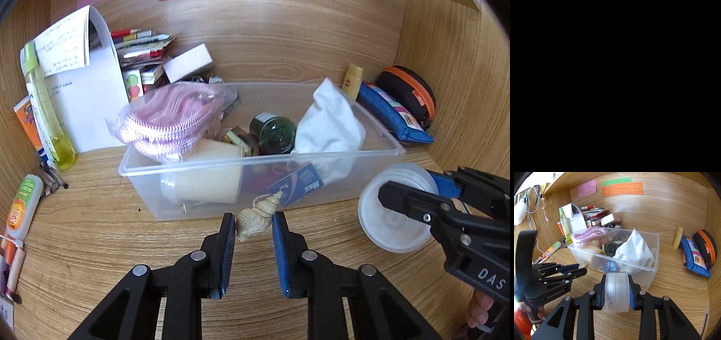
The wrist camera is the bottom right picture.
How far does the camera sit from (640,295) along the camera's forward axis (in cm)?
7.2

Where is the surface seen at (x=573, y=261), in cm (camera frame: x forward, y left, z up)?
(27.6, 16.3, -1.5)

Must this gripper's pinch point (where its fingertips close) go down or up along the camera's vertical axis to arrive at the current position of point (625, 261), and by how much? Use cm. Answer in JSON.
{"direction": "up", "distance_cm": 3.0}

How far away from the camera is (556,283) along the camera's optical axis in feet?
0.293

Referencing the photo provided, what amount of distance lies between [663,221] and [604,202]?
11.87 inches

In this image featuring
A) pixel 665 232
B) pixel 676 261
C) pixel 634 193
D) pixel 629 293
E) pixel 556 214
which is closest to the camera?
pixel 629 293

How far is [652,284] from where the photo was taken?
18.1 centimetres

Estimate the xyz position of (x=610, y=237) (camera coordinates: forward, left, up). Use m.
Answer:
(0.311, 0.021, 0.080)

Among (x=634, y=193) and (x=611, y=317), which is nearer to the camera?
(x=611, y=317)

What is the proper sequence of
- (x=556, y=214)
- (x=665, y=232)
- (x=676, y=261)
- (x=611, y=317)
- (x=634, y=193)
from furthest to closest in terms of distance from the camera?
1. (x=556, y=214)
2. (x=665, y=232)
3. (x=634, y=193)
4. (x=676, y=261)
5. (x=611, y=317)

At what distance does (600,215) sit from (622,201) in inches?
4.74

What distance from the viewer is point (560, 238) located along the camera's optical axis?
42.0 cm

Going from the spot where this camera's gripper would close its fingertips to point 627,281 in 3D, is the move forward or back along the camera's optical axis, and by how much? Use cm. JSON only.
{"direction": "back", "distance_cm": 3.2}

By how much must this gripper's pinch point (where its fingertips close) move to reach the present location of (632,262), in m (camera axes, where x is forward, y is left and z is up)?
(0.036, -0.033, 0.027)

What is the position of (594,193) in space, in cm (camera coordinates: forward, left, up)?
(31.6, 11.8, 34.6)

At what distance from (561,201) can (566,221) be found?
7.38 inches

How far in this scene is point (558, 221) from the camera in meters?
0.366

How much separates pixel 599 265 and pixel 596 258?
2.8 cm

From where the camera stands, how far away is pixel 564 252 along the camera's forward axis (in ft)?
1.100

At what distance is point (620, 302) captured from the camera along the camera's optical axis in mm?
87

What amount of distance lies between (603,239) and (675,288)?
0.279 meters

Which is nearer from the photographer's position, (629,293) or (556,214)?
(629,293)

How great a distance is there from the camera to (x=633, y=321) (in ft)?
0.393

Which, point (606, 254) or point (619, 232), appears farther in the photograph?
point (619, 232)

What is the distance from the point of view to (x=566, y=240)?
0.421 m

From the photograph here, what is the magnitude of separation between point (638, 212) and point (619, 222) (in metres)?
0.107

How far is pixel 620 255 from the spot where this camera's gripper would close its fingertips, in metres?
0.065
